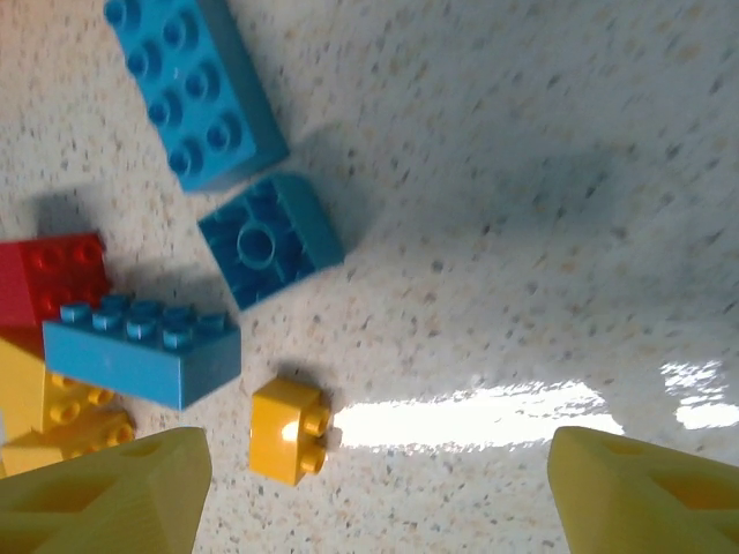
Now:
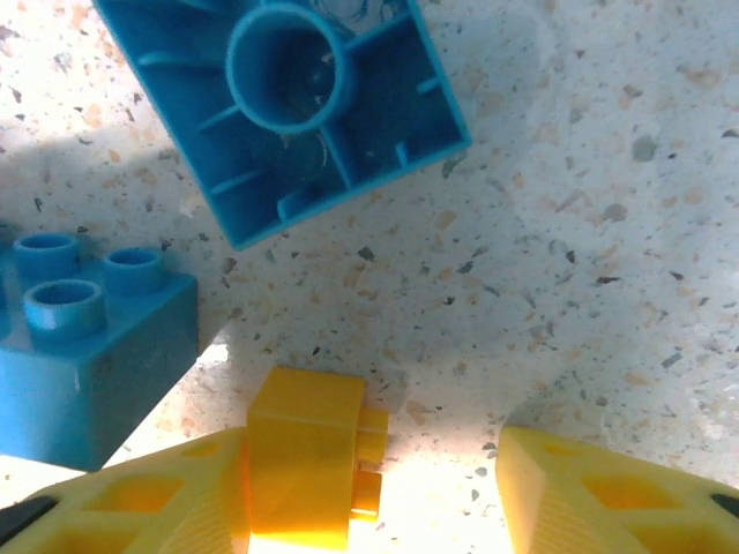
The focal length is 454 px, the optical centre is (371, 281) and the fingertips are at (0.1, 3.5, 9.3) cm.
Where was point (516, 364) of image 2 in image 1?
[397, 381]
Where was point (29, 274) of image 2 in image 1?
[167, 323]
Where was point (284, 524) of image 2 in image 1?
[266, 465]
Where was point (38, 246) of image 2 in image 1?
[172, 312]
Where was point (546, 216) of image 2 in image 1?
[398, 299]
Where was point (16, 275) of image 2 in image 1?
[162, 323]
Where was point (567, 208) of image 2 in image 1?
[407, 295]
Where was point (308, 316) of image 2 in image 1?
[292, 351]
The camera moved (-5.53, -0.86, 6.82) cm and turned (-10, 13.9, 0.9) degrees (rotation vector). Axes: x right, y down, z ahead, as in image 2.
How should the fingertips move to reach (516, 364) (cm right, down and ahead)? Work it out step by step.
Match in image 1: (397, 381)
Lens distortion: small
Corrected for the turn = (397, 381) rotated by (10, -13.9, -0.9) degrees = (287, 301)
Disparity in x = 287 - 516 = -229 px
Pixels from centre = 287 - 371 = -84 px
Depth = (focal length * move right - pixels from centre * move ahead) / disparity = (454 * (-5.53) - (-84) * 6.82) / (-229) = (-2510.62 - (-572.88)) / (-229) = -1937.74 / (-229) = 8.5 cm
Right of the camera = (x - centre x) * depth / focal length = (516 - 371) * 8.5 / 454 = 2.7 cm
Down from the camera = (y - centre y) * depth / focal length = (364 - 281) * 8.5 / 454 = 1.6 cm
Offset = (right, down, depth) - fingertips = (2.7, 1.6, 8.5) - (0.1, 3.5, 9.3) = (2.6, -1.9, -0.8) cm
Between the fingers? no
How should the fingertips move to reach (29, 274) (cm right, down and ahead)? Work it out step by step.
Match in image 1: (167, 323)
Lens distortion: small, but the parallax is too slight for a reliable depth
Estimated depth ~ 7.5 cm
Right of the camera = (x - centre x) * depth / focal length = (29 - 371) * 7.5 / 454 = -5.6 cm
Down from the camera = (y - centre y) * depth / focal length = (274 - 281) * 7.5 / 454 = -0.1 cm
Offset = (right, down, depth) - fingertips = (-5.6, -0.1, 7.5) - (0.1, 3.5, 9.3) = (-5.7, -3.6, -1.8) cm
Between the fingers? no
